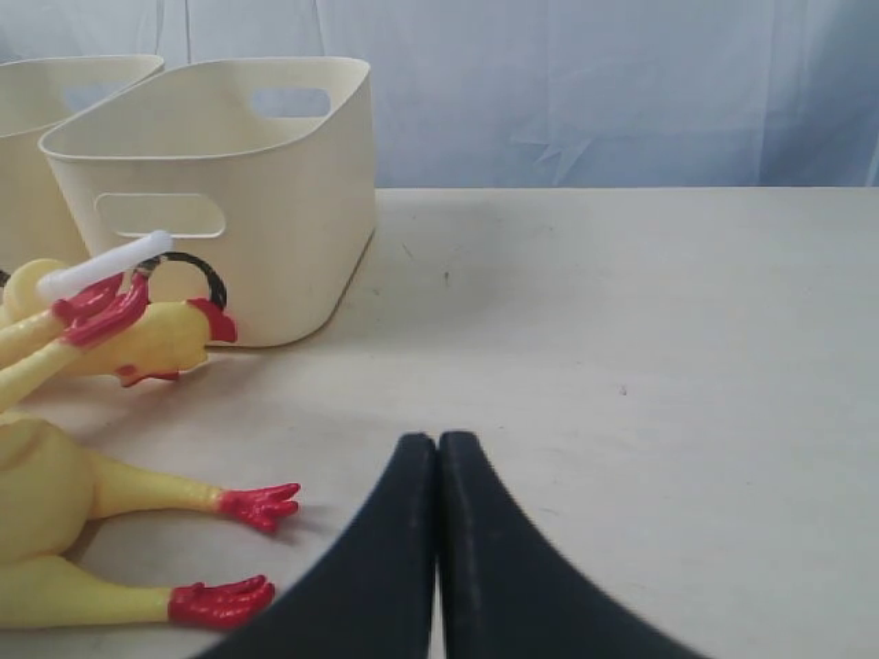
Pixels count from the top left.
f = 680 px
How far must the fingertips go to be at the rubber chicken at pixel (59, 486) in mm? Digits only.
258
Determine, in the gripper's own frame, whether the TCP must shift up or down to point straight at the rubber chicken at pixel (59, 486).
down
